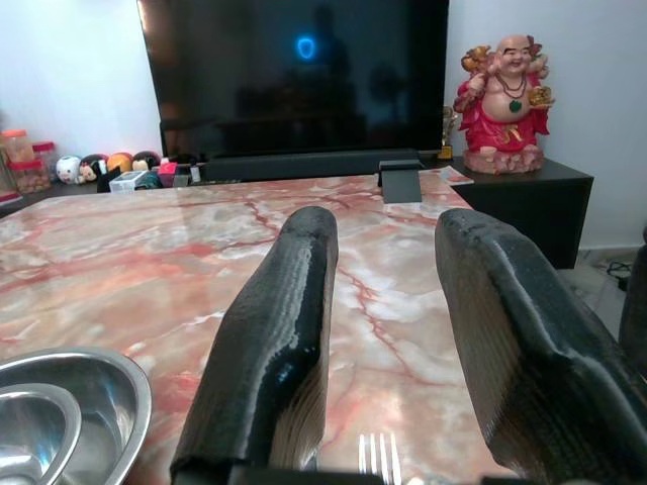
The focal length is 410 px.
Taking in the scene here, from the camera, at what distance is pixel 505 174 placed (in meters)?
1.41

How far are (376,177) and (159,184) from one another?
93.8 centimetres

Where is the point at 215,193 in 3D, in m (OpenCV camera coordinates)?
(-0.218, -0.087, 0.833)

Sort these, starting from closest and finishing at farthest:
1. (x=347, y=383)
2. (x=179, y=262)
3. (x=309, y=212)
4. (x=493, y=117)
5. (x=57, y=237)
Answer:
(x=309, y=212)
(x=347, y=383)
(x=179, y=262)
(x=57, y=237)
(x=493, y=117)

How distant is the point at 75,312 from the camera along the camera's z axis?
0.42 m

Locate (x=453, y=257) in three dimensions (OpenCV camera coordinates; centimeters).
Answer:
(2.7, 0.4, 8.7)

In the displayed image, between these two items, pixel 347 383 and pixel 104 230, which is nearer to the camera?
pixel 347 383

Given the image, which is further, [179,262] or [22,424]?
[179,262]

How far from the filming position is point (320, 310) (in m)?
0.06

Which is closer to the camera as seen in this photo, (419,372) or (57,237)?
(419,372)

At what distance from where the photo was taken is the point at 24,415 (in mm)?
239

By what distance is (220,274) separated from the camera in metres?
0.48

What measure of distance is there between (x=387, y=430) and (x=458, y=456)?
0.04 meters

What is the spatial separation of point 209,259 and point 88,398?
27.1 centimetres

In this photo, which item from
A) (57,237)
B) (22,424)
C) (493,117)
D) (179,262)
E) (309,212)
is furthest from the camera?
(493,117)

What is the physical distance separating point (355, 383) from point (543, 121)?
1449mm

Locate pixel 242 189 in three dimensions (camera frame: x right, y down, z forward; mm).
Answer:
(-169, -97, 853)

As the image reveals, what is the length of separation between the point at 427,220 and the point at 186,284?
1.122 ft

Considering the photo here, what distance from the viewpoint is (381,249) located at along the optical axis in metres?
0.52

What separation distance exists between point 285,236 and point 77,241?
2.145ft

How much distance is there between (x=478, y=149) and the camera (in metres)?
1.46

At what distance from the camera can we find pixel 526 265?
6.7cm

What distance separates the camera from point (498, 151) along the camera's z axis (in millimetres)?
1425
